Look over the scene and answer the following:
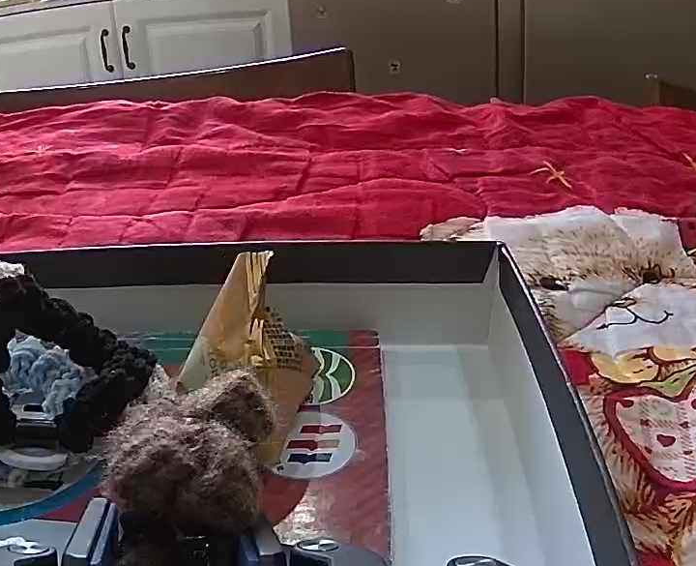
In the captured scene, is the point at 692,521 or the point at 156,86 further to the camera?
the point at 156,86

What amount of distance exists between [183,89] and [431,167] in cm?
38.8

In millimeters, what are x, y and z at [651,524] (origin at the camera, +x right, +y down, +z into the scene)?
(92, 66, 190)

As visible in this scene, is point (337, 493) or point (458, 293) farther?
point (458, 293)

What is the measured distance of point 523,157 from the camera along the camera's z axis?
43.9 centimetres

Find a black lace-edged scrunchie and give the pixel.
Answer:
(25, 342)

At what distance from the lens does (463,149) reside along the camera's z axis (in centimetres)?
47.0

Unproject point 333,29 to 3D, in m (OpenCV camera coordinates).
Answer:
(-0.010, -0.484, 1.330)

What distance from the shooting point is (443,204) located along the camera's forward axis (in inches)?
15.15

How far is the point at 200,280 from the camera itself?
258mm

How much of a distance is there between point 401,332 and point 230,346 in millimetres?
81

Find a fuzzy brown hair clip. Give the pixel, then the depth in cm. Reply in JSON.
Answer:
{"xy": [188, 457], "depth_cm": 11.9}

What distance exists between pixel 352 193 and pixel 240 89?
1.241ft

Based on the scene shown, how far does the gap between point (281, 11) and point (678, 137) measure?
134.1 cm

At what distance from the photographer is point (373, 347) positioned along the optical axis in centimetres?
25.2

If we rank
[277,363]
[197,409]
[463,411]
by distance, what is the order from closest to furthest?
1. [197,409]
2. [277,363]
3. [463,411]

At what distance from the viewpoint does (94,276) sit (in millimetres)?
256

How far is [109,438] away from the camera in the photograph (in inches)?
7.54

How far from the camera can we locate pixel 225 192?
0.40 m
